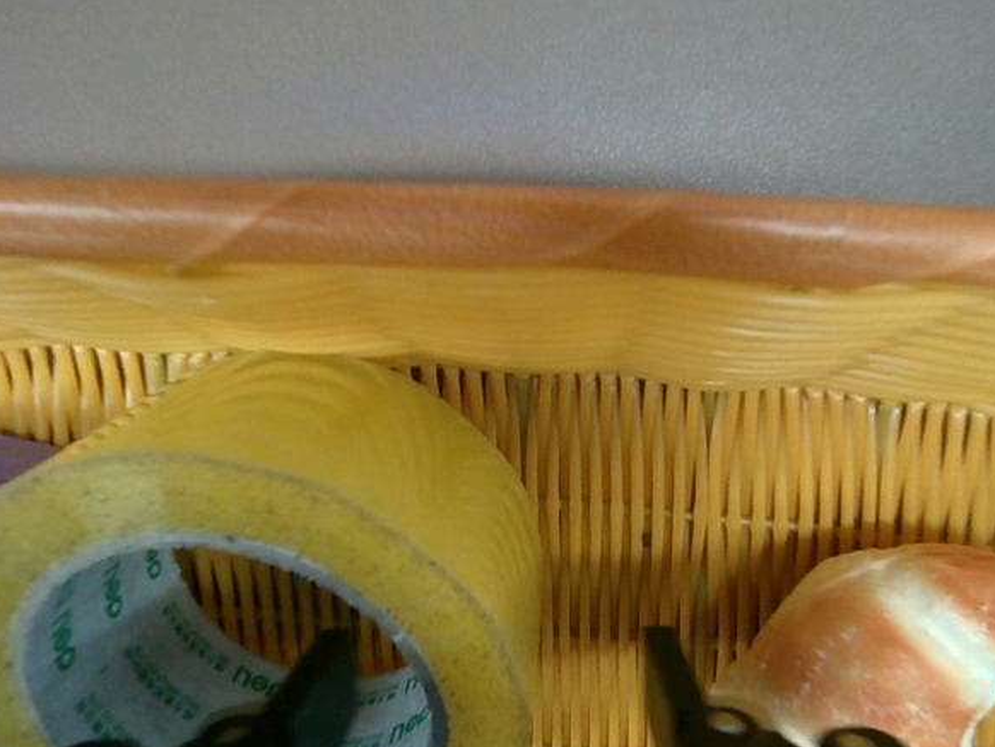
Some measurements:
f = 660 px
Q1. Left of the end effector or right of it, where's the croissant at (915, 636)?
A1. right

